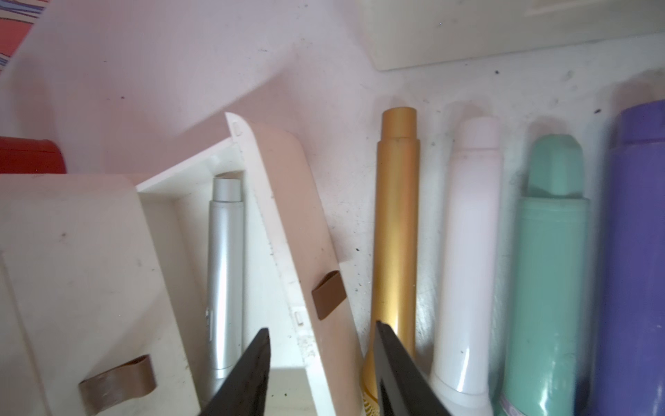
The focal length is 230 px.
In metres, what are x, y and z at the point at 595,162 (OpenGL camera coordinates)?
(0.179, 0.028, -0.152)

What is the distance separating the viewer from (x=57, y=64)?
0.332 meters

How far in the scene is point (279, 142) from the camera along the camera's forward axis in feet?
0.578

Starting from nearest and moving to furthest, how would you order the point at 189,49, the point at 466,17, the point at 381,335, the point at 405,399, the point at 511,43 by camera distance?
the point at 405,399 < the point at 381,335 < the point at 466,17 < the point at 511,43 < the point at 189,49

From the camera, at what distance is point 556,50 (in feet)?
0.499

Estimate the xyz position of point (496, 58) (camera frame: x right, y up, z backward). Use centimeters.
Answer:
(12.3, 9.8, -16.3)

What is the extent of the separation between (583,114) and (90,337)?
34.6 centimetres

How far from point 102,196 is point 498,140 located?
0.931ft

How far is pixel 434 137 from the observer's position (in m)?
0.183

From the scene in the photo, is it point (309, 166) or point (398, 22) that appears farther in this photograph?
point (309, 166)

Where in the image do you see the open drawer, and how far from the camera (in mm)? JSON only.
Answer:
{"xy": [287, 201], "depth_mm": 164}

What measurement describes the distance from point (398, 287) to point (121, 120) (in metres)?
0.377

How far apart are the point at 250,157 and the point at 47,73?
43.4cm

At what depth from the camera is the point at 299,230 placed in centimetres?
16.9

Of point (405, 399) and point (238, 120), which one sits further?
point (238, 120)

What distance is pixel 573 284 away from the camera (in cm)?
13.9

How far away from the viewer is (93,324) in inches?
5.97

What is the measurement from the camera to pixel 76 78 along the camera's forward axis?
0.321 meters
